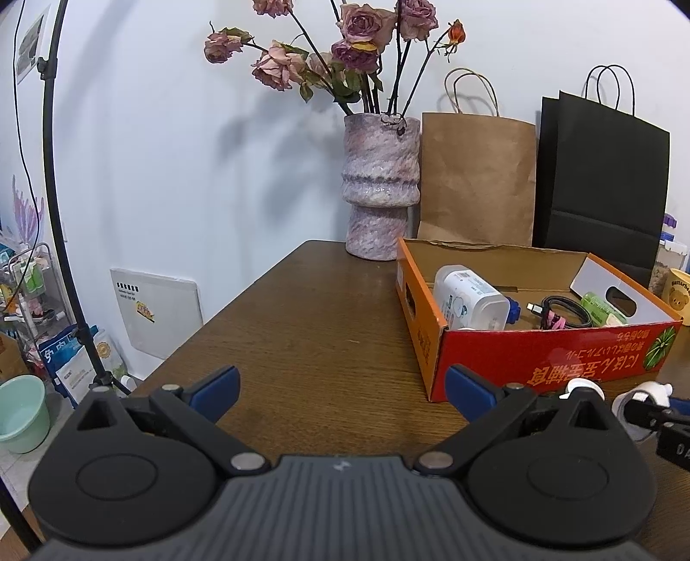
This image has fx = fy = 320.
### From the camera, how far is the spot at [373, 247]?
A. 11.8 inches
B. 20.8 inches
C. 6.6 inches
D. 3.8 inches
B.

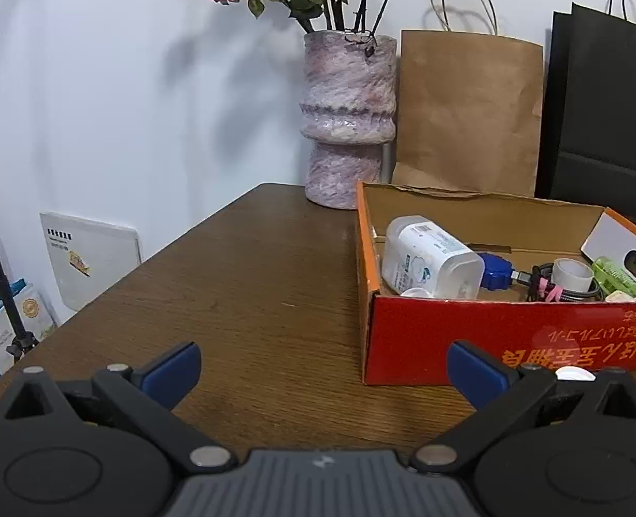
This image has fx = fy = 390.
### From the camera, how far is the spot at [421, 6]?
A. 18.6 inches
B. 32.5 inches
A.

